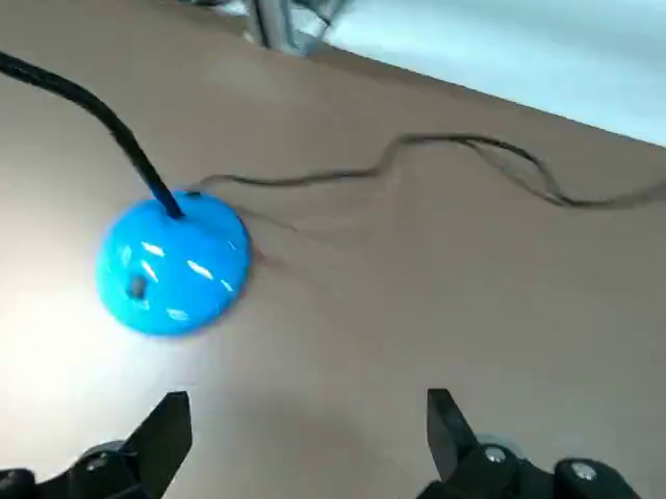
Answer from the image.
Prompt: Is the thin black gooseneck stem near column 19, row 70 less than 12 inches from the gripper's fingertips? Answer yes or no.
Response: Yes

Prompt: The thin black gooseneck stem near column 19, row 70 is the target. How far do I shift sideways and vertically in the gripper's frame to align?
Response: 6.6 inches left / 5.8 inches up

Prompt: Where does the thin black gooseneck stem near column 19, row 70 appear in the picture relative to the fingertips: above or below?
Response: Above

